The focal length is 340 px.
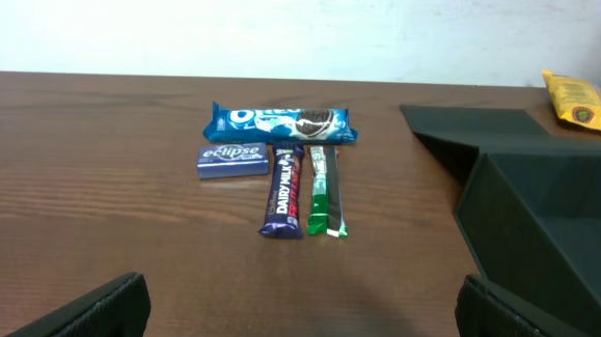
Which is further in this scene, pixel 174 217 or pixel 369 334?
pixel 174 217

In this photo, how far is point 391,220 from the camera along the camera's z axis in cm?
33.9

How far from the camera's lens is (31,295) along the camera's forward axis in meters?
0.263

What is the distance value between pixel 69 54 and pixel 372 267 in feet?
2.145

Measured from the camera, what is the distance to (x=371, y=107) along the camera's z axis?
536 mm

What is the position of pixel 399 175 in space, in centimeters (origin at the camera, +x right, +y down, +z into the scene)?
(11.6, 0.9, 39.8)

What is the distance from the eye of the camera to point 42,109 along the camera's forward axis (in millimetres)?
503

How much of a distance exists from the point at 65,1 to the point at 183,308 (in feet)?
1.904

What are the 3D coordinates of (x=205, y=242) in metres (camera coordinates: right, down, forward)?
(-0.088, 0.068, 0.311)

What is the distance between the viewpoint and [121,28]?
58.8 cm

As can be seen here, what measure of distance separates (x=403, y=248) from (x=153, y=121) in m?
0.378

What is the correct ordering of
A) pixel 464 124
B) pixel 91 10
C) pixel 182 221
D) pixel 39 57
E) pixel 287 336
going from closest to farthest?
pixel 287 336, pixel 182 221, pixel 464 124, pixel 91 10, pixel 39 57

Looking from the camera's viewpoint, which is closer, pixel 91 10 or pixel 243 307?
pixel 243 307

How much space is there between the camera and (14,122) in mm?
471

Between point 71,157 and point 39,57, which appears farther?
point 39,57

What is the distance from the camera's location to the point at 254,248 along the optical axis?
307mm

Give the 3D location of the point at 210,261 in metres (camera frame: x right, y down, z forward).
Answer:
(-0.079, 0.082, 0.294)

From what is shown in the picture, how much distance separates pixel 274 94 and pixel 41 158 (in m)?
0.332

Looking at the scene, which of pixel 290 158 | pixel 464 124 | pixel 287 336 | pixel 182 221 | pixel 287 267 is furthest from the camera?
pixel 464 124

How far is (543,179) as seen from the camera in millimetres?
316

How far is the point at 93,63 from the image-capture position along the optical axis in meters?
0.624

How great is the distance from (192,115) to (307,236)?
0.931 feet

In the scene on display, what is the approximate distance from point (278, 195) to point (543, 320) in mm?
274
